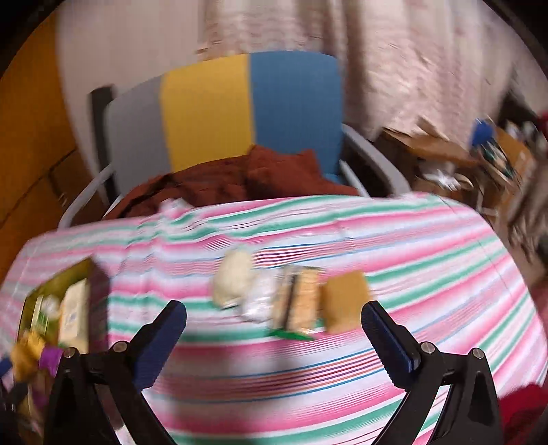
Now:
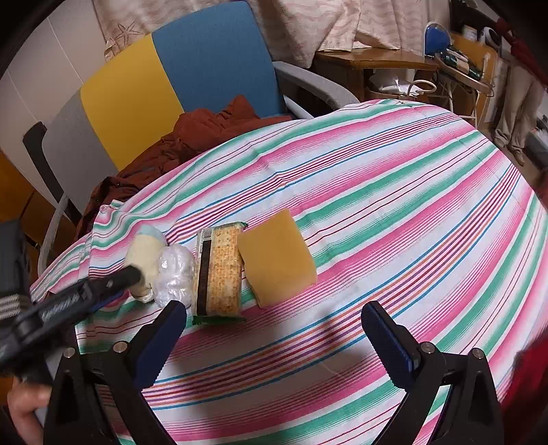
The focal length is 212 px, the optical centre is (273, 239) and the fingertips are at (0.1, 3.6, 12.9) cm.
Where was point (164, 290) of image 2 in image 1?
[252, 303]
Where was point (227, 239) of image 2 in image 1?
[311, 278]
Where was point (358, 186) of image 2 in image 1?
[403, 264]
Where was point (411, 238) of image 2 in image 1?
[429, 309]
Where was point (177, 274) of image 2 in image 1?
[268, 294]
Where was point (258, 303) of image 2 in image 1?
[327, 330]
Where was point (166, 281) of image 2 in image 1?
[256, 297]
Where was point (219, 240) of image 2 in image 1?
[304, 277]
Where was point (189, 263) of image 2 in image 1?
[277, 287]
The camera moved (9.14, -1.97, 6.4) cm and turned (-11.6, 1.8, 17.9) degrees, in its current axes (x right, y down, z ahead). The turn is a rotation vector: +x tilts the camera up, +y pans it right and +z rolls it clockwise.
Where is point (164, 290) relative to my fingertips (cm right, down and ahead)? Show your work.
Same point in image 1: (252, 303)
Lens distortion: too large to triangulate
Depth ≈ 18.2 cm
Right of the camera ≈ -10.6 cm
Down from the camera ≈ 5.0 cm
Offset = (right, down, depth) − fingertips = (-10.6, 5.0, 18.2) − (0.1, 3.6, 12.9) = (-10.7, 1.4, 5.3) cm
Between the fingers? no
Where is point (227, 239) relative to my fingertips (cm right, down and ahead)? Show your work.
Same point in image 1: (311, 278)
Lens distortion: small
Corrected for the turn = (311, 278) rotated by (11.6, -1.8, -17.9) degrees = (307, 223)
Parallax in x = 307 − 227 = 80 px
Pixels from centre = 307 − 273 = 34 px
Depth = (focal length × move right − pixels from centre × move ahead) ÷ parallax = (212 × 9.14 − 34 × 6.4) ÷ 80 = (1937.68 − 217.6) ÷ 80 = 1720.08 ÷ 80 = 21.5 cm
Right of the camera = (x − centre x) × depth ÷ focal length = (227 − 273) × 21.5 ÷ 212 = -4.7 cm
Down from the camera = (y − centre y) × depth ÷ focal length = (239 − 239) × 21.5 ÷ 212 = 0.0 cm
Offset = (right, down, depth) − fingertips = (-4.7, 0.0, 21.5) − (0.1, 3.6, 12.9) = (-4.8, -3.6, 8.6) cm
Between the fingers? no
